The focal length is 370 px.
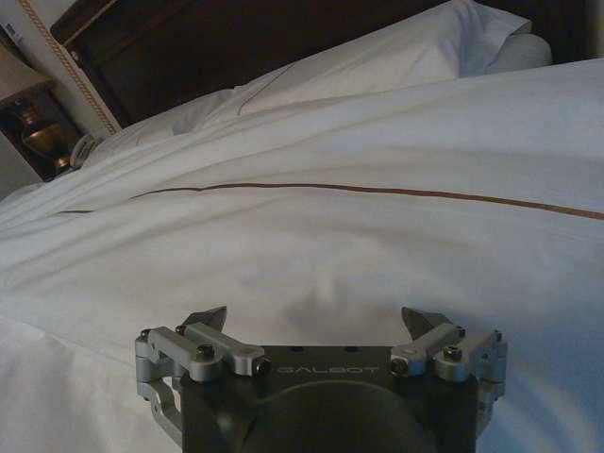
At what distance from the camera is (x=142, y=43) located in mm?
1476

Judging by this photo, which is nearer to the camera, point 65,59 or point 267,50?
point 267,50

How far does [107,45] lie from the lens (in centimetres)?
158.9

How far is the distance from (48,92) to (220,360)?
8.500 ft

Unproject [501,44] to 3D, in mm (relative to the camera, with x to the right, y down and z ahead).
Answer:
(409, -371, 736)

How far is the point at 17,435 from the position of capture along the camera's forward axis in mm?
322

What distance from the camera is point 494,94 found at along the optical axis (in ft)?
1.062

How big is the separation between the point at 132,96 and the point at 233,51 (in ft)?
2.354

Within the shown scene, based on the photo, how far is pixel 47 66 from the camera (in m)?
1.989

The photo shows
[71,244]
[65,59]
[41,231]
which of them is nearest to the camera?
[71,244]

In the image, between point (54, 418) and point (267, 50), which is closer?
point (54, 418)

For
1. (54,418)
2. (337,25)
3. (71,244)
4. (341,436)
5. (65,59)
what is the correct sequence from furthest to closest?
(65,59) → (337,25) → (71,244) → (54,418) → (341,436)

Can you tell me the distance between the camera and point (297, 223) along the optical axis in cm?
28.5

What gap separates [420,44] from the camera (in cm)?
64.5

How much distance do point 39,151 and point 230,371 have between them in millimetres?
2439

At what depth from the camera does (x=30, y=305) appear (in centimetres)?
41.3

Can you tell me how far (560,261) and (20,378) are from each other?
508 millimetres

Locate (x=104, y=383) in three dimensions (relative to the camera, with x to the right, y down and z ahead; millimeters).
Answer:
(-183, 146, 345)

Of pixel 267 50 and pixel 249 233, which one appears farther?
pixel 267 50

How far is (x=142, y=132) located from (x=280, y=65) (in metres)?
0.585

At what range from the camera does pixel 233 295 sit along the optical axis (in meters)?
0.263

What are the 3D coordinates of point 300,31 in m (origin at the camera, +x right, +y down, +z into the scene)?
(0.007, -0.597, 1.108)

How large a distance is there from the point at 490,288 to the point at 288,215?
0.495 ft
